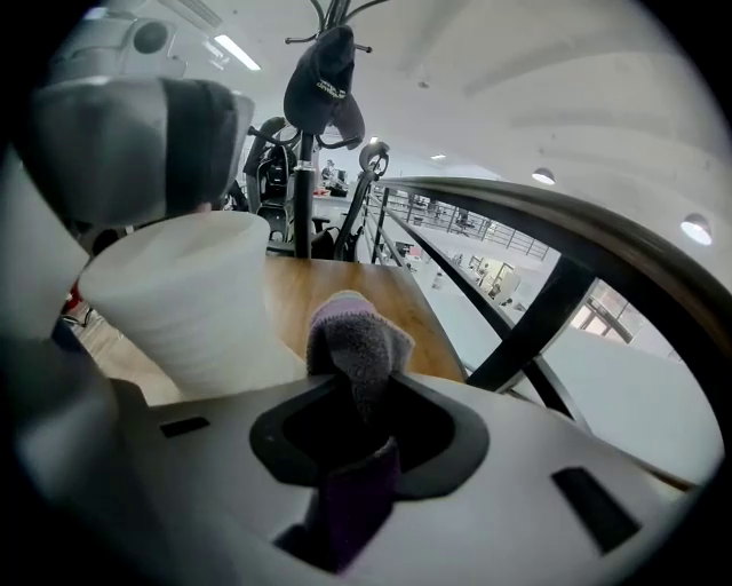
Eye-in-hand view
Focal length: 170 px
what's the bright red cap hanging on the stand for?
the cap there is dark, not bright red.

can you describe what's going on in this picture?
it's a fisheye view from a gripper above a wooden surface, with a big white roll-like object on the left and a bit of fuzzy cloth in front. behind that there's a coat stand with a cap on it, and a dark railing on the right looks over a bright open indoor space with people and desks further off.

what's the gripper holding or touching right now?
it looks like it's got a fuzzy grey and purple cloth at its opening.

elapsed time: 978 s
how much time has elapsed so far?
978 seconds have elapsed.

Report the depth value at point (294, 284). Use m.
0.369

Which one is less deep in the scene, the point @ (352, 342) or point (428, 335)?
point @ (352, 342)

